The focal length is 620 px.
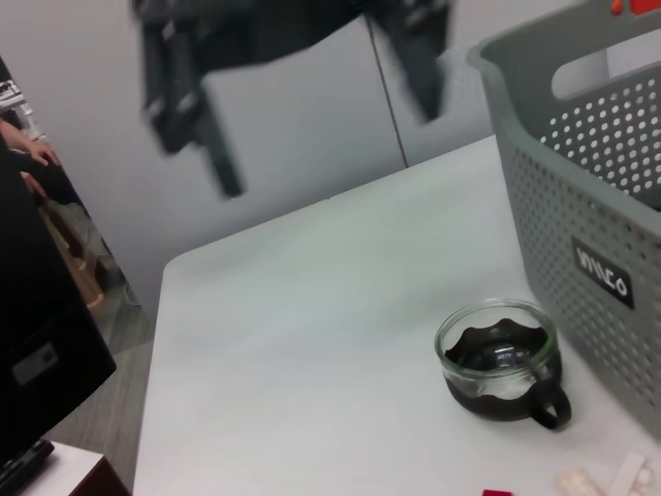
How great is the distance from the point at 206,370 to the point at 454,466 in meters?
0.256

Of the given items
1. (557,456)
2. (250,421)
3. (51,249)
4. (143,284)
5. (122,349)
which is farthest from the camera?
(122,349)

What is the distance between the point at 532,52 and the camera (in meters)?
0.448

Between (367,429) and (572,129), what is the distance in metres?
0.271

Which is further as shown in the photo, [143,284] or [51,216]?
[51,216]

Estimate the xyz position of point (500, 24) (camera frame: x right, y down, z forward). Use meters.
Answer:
(0.197, -0.274, 0.761)

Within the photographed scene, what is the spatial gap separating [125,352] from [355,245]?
1715mm

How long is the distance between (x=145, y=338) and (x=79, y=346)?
147.5 cm

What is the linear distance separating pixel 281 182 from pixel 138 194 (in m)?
0.178

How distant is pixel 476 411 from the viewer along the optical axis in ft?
1.321

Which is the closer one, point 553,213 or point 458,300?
point 553,213

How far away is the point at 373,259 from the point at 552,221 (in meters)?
0.263

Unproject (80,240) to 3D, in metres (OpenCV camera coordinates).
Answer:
(-1.070, -0.048, 2.626)

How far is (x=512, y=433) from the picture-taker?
1.267ft

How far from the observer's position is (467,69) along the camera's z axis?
782 mm

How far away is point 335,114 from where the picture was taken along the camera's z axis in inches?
30.71

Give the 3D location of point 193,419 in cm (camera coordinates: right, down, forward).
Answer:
(-11.4, 13.3, 50.2)

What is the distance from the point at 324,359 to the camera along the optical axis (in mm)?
509

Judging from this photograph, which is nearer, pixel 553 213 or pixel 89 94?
pixel 553 213

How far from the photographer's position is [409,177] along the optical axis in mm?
758

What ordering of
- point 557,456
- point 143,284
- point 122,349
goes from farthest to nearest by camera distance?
point 122,349 > point 143,284 > point 557,456

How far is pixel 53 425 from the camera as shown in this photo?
79.2 centimetres

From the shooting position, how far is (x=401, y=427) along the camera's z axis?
420 mm
